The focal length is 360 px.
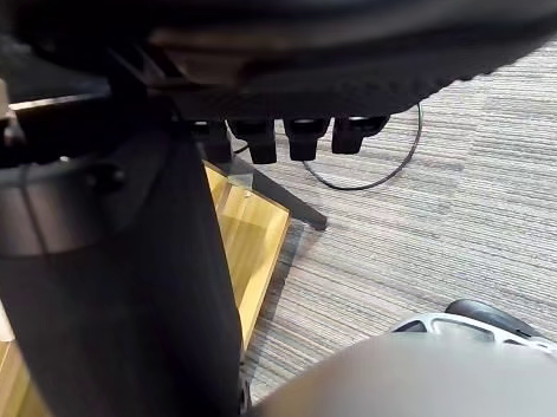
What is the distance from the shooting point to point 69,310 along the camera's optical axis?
0.041 meters

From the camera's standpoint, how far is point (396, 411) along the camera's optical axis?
0.247 ft

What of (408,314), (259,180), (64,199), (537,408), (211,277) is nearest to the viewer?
(64,199)

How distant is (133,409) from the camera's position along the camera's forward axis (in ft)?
0.156

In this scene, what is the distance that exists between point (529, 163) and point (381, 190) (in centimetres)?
21.3

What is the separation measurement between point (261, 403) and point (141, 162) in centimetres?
6.2

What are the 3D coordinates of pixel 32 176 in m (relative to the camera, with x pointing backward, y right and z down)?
(-0.036, -0.026, -0.003)

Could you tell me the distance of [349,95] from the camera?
6.4cm

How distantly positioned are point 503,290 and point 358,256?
20.9cm

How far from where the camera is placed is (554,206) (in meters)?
0.510

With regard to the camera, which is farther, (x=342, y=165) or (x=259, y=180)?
(x=342, y=165)

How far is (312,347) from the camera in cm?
61.1

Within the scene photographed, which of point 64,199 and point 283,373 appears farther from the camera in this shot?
point 283,373

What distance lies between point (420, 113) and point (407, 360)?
589 mm

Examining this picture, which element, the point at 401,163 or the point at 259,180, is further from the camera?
the point at 401,163

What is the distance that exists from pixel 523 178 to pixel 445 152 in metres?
0.114

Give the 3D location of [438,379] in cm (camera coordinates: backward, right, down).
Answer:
(-10.2, 4.6, 4.9)

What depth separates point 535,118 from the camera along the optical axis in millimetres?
547

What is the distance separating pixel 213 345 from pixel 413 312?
56.1 centimetres

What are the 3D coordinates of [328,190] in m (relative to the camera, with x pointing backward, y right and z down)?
(-0.671, 0.094, -0.032)

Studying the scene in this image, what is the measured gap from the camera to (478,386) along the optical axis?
0.126 meters

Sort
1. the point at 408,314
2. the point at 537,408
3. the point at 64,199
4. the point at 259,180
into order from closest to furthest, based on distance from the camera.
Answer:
the point at 64,199
the point at 537,408
the point at 259,180
the point at 408,314

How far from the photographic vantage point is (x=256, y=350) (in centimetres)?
65.7
